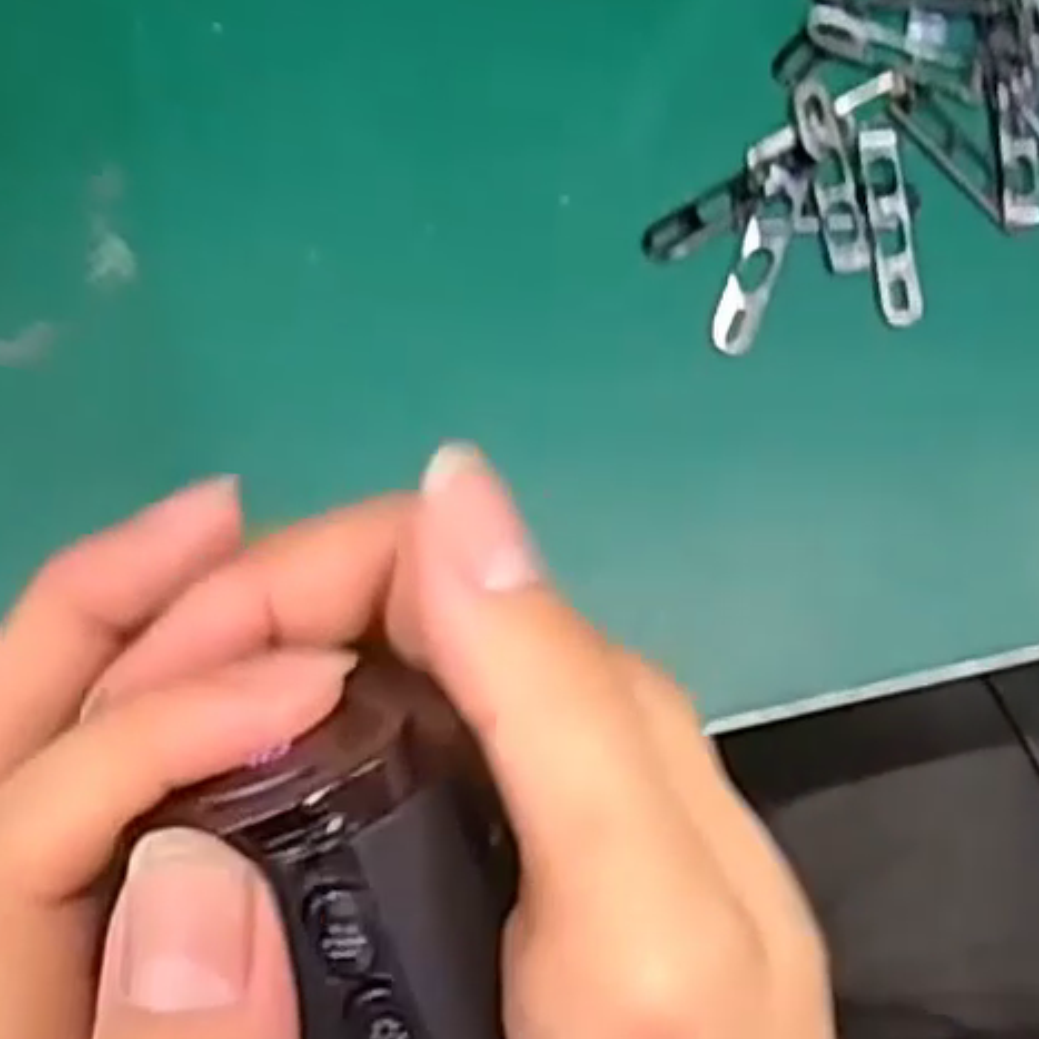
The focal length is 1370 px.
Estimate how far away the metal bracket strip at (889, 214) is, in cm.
31.4
